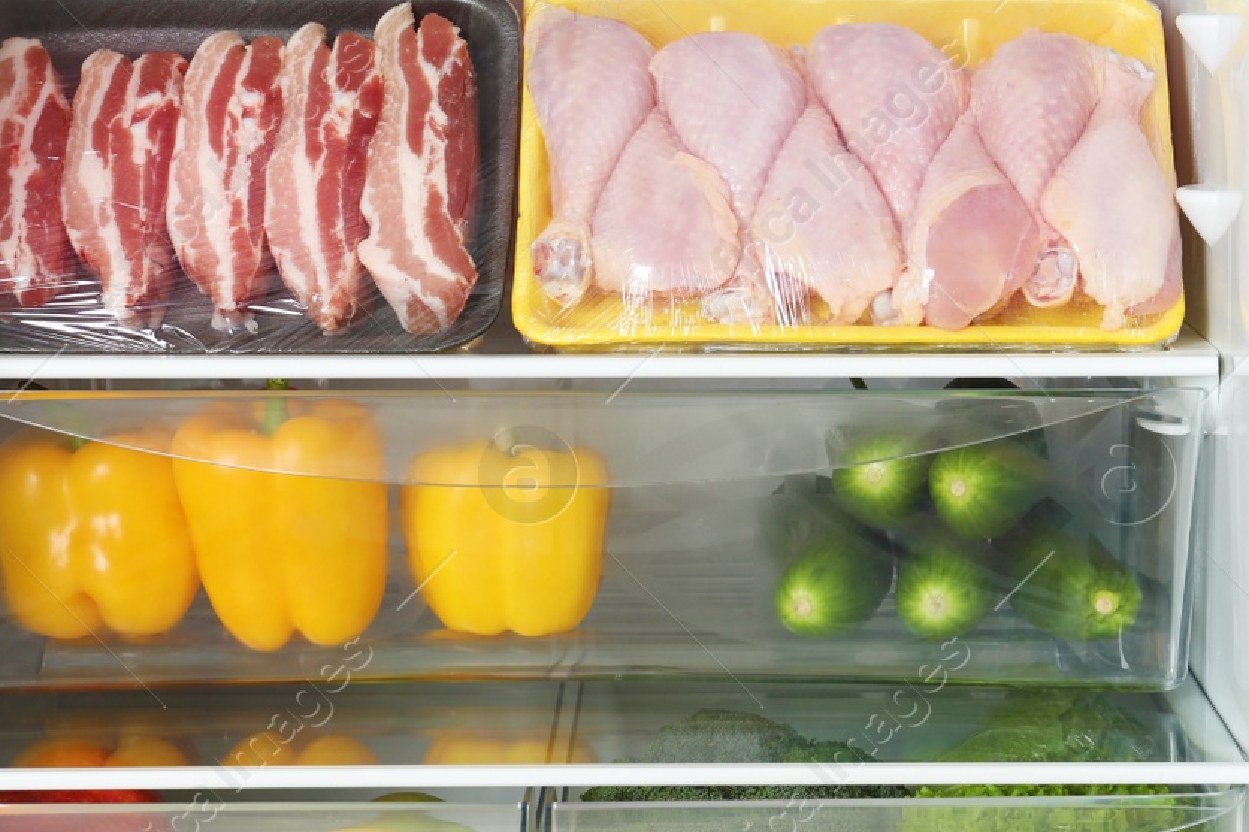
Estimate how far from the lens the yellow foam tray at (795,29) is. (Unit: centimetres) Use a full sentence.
The yellow foam tray at (795,29) has a depth from the camera of 86.0 centimetres.
